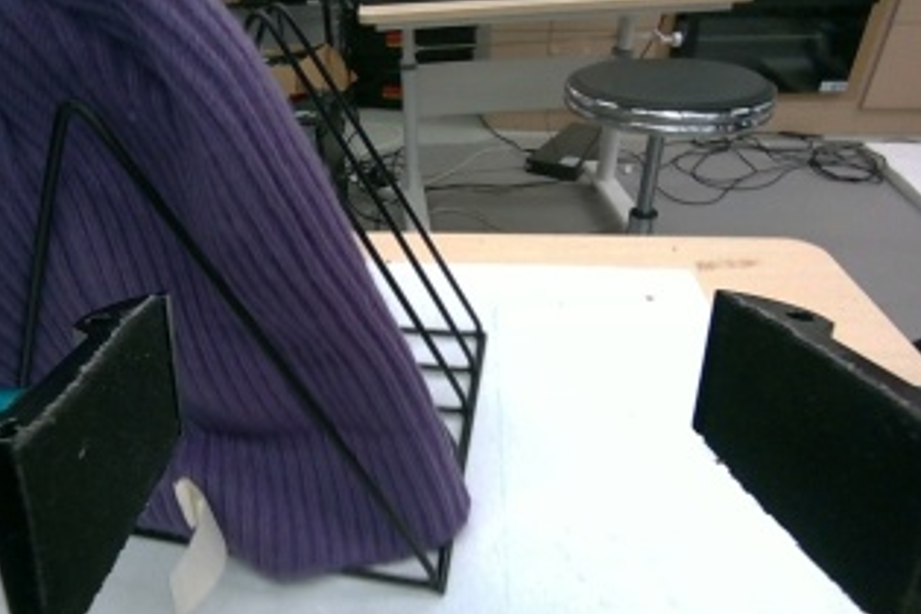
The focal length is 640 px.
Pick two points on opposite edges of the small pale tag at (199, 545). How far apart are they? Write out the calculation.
Physical size ≈ 4.3 cm
Opposite edges: (196, 607), (203, 496)
Apparent size = √((203 − 196)² + (607 − 496)²) = 111 px
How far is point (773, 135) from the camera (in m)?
2.285
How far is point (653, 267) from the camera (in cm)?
45.3
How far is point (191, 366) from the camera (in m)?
0.217
